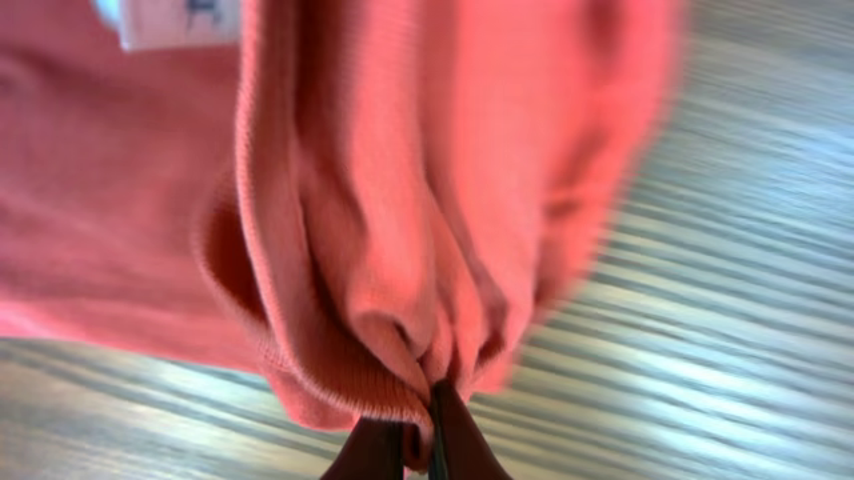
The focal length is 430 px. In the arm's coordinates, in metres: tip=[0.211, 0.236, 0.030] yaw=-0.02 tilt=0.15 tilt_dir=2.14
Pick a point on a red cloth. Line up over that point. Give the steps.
Red cloth: at (330, 247)
Spot straight below the gripper: (429, 343)
Gap right in the image: about -0.028 m
Gap up in the image: about 0.022 m
Image right, in the arm's axes = (cos(yaw), sin(yaw)) = (cos(-0.02), sin(-0.02)) = (1.000, -0.020)
Image up, in the arm's axes = (-sin(yaw), cos(yaw)) = (0.020, 1.000)
Move = gap right * image right + gap up * image up = -0.028 * (1.000, -0.020) + 0.022 * (0.020, 1.000) = (-0.028, 0.023) m
Target = tip + move = (0.211, 0.236) + (-0.028, 0.023) = (0.183, 0.259) m
Distance to move = sqrt((-0.028)^2 + 0.023^2) = 0.036 m
Lined up already (within 0.02 m)? 0.036 >= 0.02, so no
